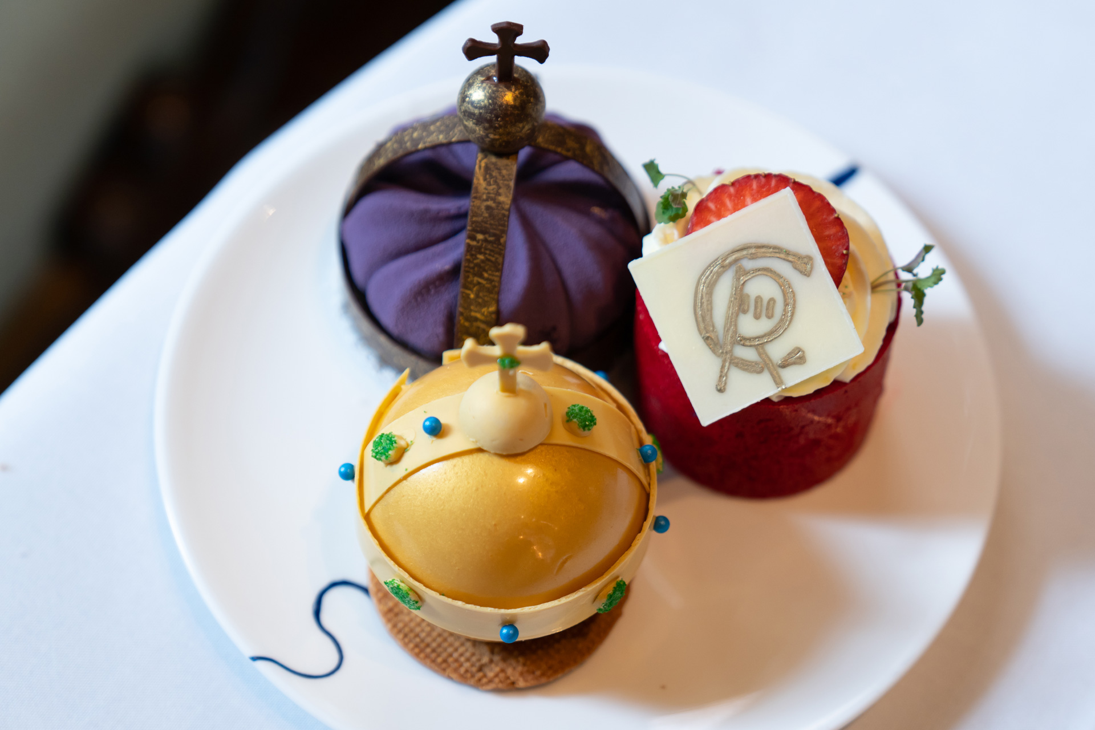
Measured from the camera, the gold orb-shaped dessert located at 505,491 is 202 mm away.
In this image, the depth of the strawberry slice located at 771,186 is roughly 219 mm.
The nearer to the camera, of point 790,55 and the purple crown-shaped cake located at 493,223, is the purple crown-shaped cake located at 493,223.
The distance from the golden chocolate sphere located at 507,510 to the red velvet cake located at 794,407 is 59 mm.
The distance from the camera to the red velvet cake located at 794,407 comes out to 226 mm.
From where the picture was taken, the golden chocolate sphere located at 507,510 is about 202 mm away.
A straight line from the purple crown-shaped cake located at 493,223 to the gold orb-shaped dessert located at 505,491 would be 54 mm long.
